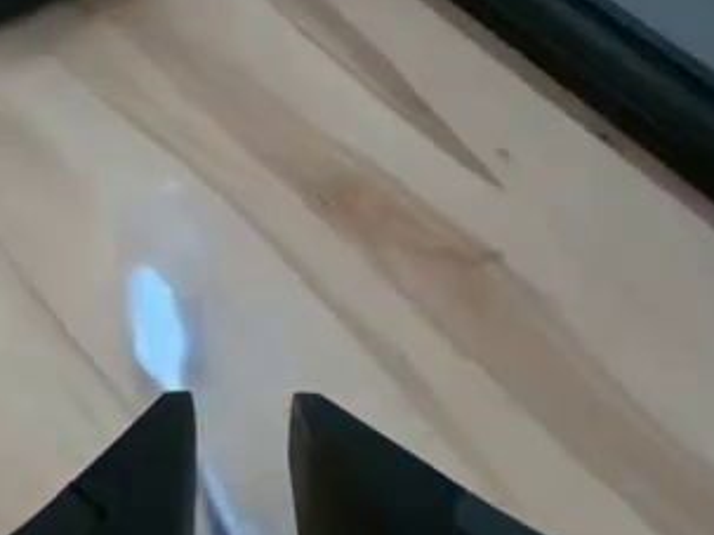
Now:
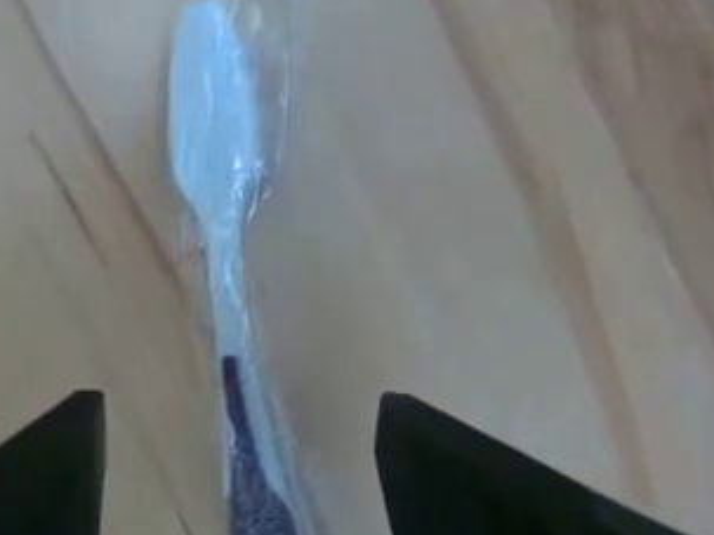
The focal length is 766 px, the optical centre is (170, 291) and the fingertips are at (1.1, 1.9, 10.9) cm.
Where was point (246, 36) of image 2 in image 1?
[171, 284]
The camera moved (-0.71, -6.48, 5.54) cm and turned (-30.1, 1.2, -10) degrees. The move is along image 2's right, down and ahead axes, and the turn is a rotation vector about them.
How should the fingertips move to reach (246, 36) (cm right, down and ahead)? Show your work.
Match in image 1: (171, 284)
Lens distortion: small
With the camera's turn undone = (171, 284) rotated by (30.1, -1.2, 10) degrees = (195, -161)
Shift in y = -161 − 36 = -197 px
Pixels from centre = -161 − 291 = -452 px
Depth = (focal length × move down − pixels from centre × move ahead) ÷ shift = (766 × (-6.48) − (-452) × 5.54) ÷ (-197) = (-4963.68 − (-2504.08)) ÷ (-197) = -2459.6 ÷ (-197) = 12.5 cm
Right of the camera = (x − centre x) × depth ÷ focal length = (246 − 170) × 12.5 ÷ 766 = 1.2 cm
Down from the camera = (y − centre y) × depth ÷ focal length = (36 − 291) × 12.5 ÷ 766 = -4.2 cm
Offset = (right, down, depth) − fingertips = (1.2, -4.2, 12.5) − (1.1, 1.9, 10.9) = (0.1, -6.1, 1.6) cm
Between the fingers? no
